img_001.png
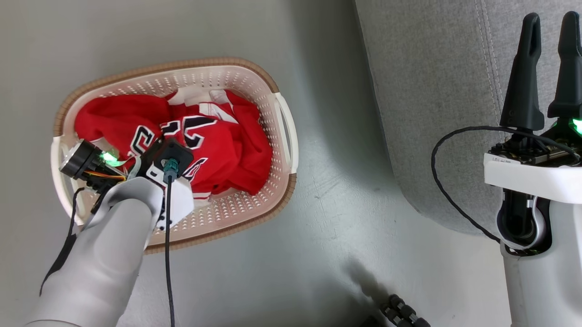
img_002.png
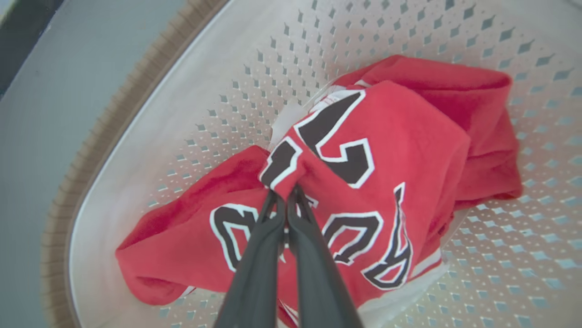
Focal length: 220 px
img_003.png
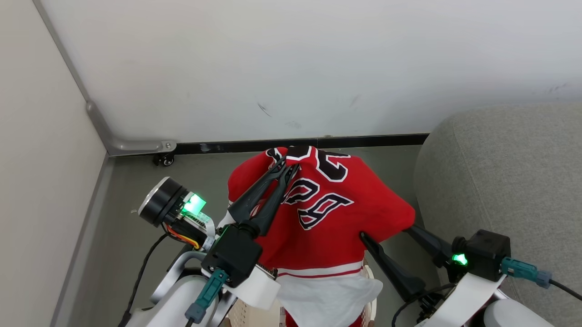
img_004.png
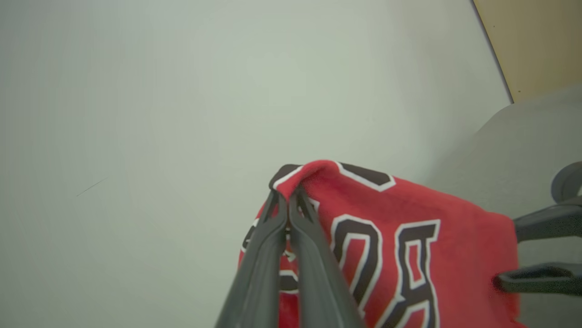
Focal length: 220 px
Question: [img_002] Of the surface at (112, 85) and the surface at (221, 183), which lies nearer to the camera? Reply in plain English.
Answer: It looks like the surface at (221, 183) is nearer.

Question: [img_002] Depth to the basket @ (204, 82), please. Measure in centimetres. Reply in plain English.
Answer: The depth is 15.6 cm.

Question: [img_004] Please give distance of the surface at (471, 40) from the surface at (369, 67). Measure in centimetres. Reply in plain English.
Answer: They're about 84.4 cm apart.

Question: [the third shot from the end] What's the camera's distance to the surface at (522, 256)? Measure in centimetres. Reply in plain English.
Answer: 12.2 cm from the camera.

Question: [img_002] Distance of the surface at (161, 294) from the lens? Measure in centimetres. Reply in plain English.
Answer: It's 15.8 cm away.

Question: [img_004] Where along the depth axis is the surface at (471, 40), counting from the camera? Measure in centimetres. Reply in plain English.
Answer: Roughly 125.8 cm.

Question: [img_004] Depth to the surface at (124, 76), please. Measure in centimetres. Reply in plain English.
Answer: 65.2 cm, roughly.

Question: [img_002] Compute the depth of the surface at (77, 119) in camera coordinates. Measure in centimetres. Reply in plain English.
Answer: 32.3 cm or so.

